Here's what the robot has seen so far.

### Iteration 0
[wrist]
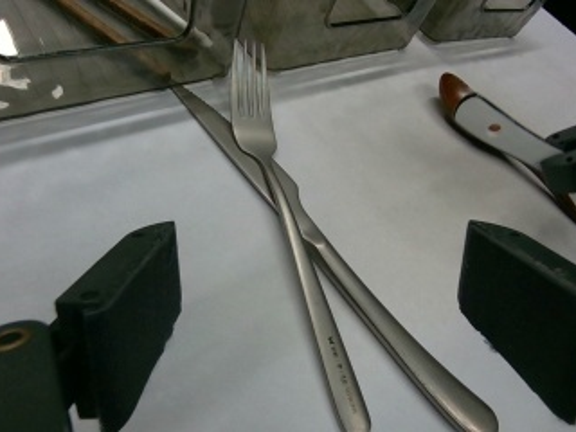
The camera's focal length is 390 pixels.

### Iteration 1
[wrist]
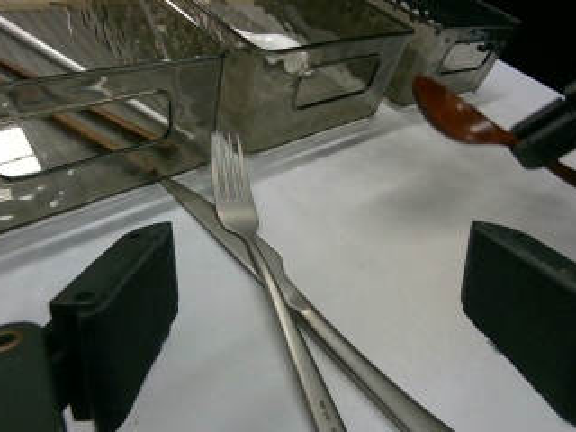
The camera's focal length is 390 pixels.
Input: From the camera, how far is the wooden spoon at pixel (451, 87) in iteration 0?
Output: 27.4 cm
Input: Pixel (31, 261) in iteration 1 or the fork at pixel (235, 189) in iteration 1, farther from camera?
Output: the fork at pixel (235, 189) in iteration 1
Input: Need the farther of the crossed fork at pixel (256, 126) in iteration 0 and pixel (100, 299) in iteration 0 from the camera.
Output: the crossed fork at pixel (256, 126) in iteration 0
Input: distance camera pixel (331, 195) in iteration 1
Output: 26.4 cm
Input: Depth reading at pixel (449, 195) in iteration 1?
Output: 29.4 cm
